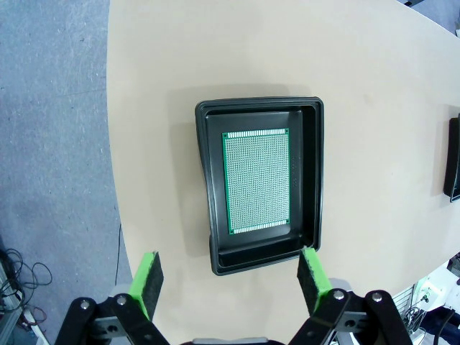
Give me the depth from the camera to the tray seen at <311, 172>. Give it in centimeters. Close to 29.0 centimeters.
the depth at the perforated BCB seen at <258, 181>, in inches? Close to 11.7 inches.
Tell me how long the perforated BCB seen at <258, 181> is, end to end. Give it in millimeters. Looks like 119 millimeters.
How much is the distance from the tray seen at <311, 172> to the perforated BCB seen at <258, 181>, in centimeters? Roughly 6.3 centimeters.
